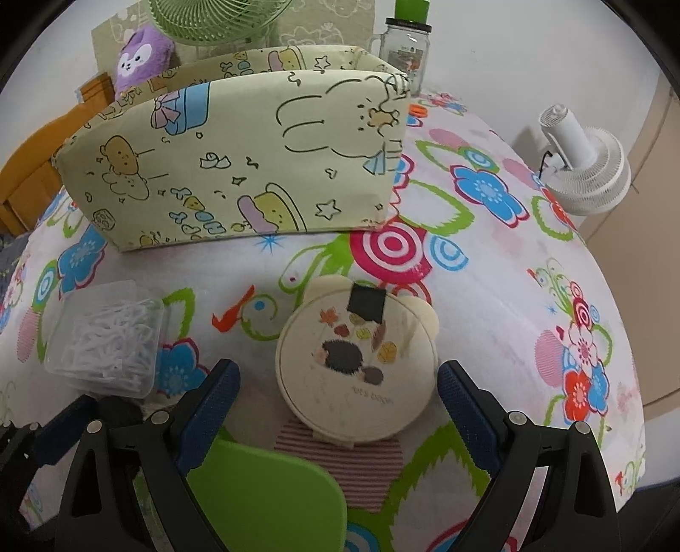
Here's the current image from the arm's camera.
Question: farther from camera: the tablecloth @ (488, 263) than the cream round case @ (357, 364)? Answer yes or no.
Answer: yes

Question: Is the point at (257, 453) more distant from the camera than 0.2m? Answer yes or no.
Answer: no

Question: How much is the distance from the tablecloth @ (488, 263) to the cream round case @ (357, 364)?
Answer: About 0.113m, straight-line.

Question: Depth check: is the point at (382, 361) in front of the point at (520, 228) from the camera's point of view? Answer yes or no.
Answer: yes

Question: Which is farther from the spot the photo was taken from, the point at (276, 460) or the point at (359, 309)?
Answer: Farther: the point at (359, 309)

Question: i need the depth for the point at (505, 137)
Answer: Somewhere near 0.514m.

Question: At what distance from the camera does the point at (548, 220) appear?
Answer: Depth: 0.189m.

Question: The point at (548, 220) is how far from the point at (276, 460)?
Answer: About 0.288m apart.

